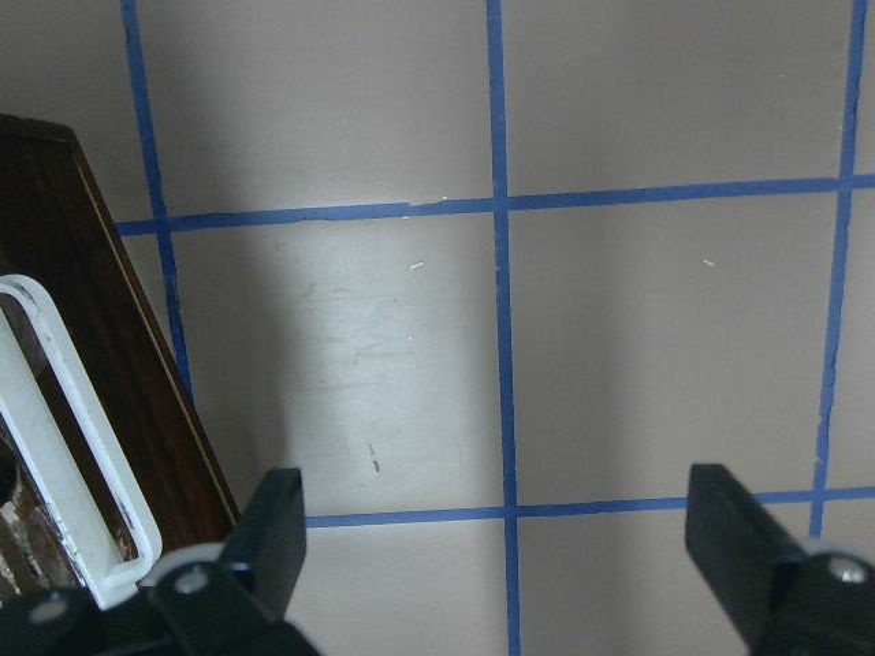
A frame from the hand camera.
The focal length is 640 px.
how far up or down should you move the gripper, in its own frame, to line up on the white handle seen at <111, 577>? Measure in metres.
down 0.121 m

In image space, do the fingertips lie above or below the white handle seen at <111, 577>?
above

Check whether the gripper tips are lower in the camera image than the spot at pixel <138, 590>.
no

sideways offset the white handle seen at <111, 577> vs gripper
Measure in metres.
left 0.185 m

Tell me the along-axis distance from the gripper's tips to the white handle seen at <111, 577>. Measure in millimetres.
~138 mm

